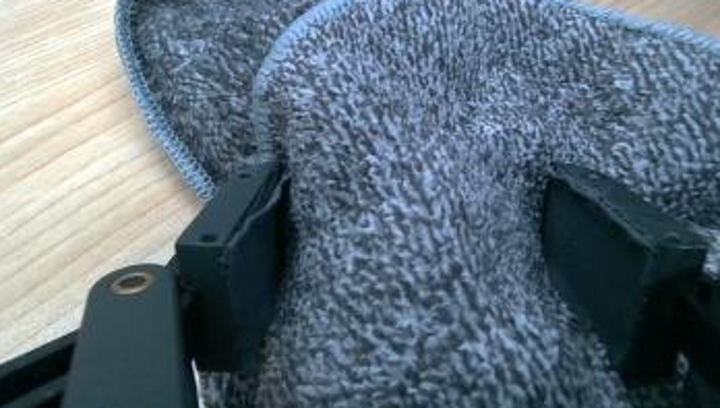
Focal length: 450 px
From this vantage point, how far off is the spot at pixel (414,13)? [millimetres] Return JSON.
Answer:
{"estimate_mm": 95}
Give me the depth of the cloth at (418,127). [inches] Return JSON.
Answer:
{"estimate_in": 3.5}
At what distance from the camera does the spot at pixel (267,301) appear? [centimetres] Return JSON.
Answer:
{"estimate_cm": 8.6}
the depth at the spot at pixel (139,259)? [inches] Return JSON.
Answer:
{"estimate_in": 4.4}
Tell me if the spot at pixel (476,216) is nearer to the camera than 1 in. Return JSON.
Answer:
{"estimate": false}
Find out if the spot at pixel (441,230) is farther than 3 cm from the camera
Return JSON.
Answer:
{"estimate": true}
